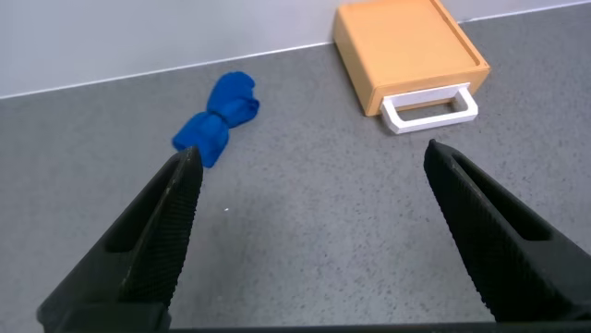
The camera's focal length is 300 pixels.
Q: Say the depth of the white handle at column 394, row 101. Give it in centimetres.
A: 48.6cm.
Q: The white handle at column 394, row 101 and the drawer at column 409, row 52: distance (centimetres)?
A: 9.2cm.
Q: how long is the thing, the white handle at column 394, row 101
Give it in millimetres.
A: 150mm.
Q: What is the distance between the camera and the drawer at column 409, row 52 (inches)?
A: 19.7in.
